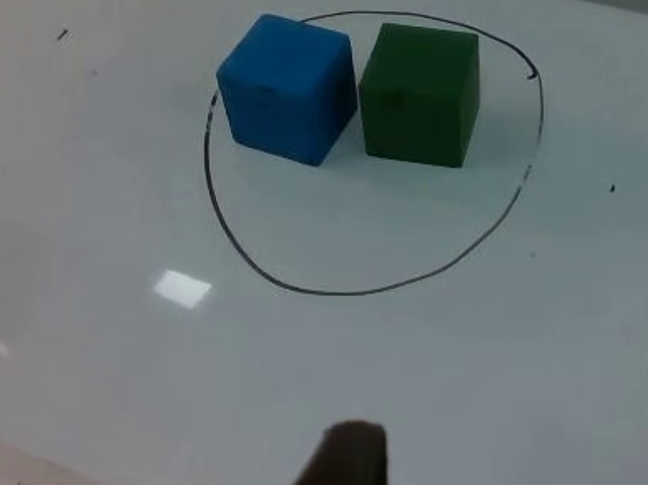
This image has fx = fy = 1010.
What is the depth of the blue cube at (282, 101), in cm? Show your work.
Actual size ≈ 6.8 cm
Opposite edges: (267, 152), (307, 23)
Apparent size = √((307 - 267)² + (152 - 23)²) = 135 px
Depth = focal length · actual size / apparent size = 1010 · 6.8 / 135 = 50.9 cm
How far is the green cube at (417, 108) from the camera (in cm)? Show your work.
Actual size ≈ 6.5 cm
Opposite edges: (412, 160), (427, 28)
Apparent size = √((427 - 412)² + (160 - 28)²) = 133 px
Depth = focal length · actual size / apparent size = 1010 · 6.5 / 133 = 49.4 cm
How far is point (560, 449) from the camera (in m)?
0.407
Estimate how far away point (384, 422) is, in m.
0.417
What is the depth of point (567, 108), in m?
0.539
